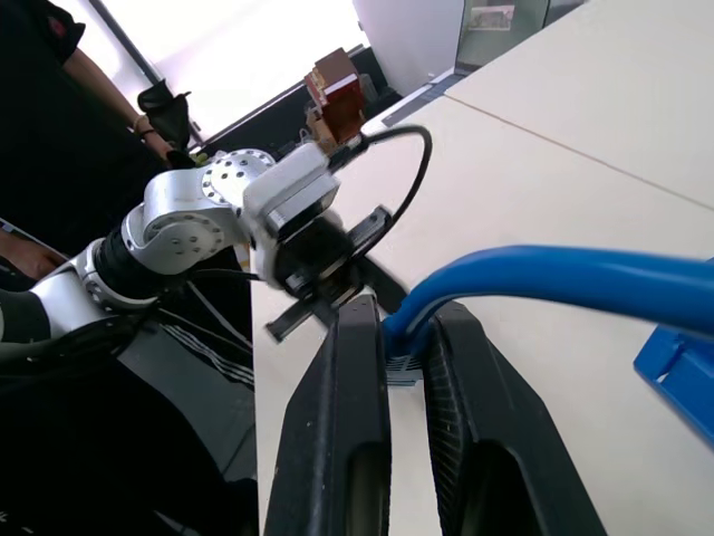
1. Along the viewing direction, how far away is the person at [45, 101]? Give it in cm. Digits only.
88.1
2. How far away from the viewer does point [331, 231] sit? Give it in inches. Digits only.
10.3
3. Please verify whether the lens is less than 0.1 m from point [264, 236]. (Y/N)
N
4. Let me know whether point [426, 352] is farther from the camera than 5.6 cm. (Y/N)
Y
